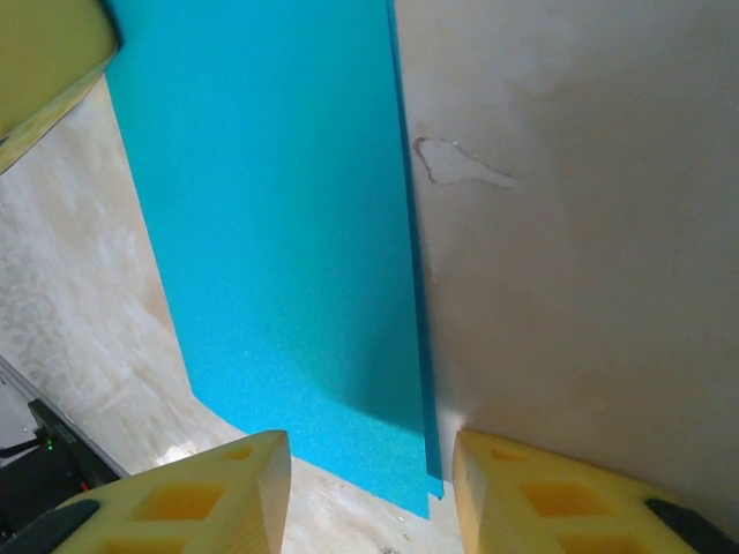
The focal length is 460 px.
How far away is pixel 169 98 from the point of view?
109mm

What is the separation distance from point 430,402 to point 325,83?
0.064 meters

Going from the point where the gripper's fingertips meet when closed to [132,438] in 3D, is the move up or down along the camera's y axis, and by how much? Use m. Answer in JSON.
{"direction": "down", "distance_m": 0.060}

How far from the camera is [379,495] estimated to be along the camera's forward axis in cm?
11.8

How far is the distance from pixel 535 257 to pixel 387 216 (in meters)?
0.027

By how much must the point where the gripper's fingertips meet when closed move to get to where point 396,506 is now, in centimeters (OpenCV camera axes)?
(0.6, 2.3, 2.4)

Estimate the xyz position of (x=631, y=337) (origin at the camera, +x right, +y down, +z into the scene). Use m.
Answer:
(0.036, 0.008, 0.063)

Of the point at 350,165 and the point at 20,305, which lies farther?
the point at 20,305

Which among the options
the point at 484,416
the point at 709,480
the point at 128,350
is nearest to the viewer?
the point at 709,480

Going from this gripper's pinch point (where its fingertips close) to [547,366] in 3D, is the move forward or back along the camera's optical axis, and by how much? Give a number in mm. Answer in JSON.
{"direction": "back", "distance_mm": 21}

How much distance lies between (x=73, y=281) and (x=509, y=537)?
23.6 centimetres

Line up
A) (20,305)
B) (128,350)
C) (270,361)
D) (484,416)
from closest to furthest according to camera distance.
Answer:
(484,416) → (270,361) → (128,350) → (20,305)

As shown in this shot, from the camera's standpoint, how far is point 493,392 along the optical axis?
0.268 ft

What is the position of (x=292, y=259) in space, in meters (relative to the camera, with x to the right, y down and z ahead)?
(-0.017, -0.005, 0.103)

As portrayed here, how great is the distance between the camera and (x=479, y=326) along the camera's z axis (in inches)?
3.08

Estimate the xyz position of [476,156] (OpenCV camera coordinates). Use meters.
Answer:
(0.016, -0.018, 0.066)

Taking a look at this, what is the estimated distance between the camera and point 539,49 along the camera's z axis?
56mm

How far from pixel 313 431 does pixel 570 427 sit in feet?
0.245

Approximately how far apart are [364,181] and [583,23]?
0.041 meters

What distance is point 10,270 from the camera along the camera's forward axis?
31.4 cm

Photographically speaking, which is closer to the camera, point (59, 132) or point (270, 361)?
point (270, 361)

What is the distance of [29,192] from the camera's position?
0.213 metres

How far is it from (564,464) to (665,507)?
15mm

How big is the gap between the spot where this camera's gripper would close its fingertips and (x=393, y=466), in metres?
0.019

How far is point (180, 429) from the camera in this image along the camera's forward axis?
206 mm

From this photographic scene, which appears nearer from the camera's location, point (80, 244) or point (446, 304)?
point (446, 304)

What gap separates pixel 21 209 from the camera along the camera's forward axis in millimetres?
234
